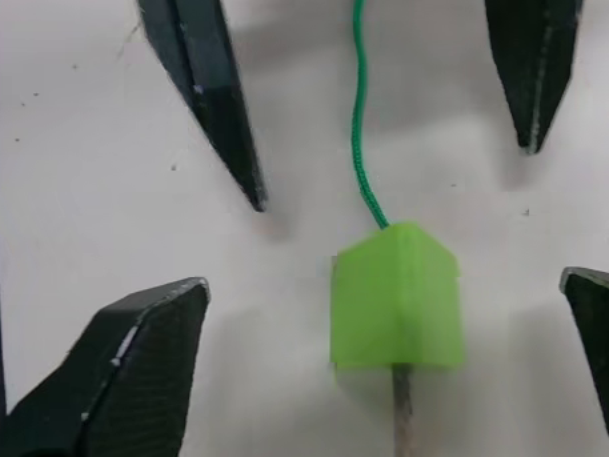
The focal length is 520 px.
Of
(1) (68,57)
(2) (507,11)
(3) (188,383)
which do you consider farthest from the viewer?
(1) (68,57)

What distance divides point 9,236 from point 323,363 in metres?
0.097

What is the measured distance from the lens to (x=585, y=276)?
9.1cm

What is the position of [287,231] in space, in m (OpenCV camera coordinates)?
(-0.004, 0.001, 0.136)

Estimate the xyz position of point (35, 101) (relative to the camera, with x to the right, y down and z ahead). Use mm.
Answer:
(-85, -40, 170)

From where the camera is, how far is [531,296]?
0.395 ft

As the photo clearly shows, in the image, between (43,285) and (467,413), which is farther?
(43,285)

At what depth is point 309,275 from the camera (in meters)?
0.130

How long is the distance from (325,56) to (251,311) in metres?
0.080

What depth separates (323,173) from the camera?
0.143 m

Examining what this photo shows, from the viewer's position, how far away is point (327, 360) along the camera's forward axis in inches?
4.79

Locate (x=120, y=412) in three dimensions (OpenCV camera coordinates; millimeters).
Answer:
(-23, 23, 65)

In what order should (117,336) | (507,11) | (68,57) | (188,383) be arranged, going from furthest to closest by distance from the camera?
(68,57) > (507,11) > (188,383) > (117,336)

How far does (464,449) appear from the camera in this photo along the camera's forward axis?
10.6cm

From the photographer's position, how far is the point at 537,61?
11.1cm

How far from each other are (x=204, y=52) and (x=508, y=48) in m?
0.070

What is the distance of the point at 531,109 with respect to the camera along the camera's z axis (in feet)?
0.383

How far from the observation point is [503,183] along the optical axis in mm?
134

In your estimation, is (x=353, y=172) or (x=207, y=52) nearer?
(x=207, y=52)

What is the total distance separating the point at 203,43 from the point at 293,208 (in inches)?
1.94

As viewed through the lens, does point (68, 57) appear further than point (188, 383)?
Yes

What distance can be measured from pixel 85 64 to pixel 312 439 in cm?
13.4

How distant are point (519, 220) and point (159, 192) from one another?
3.75 inches
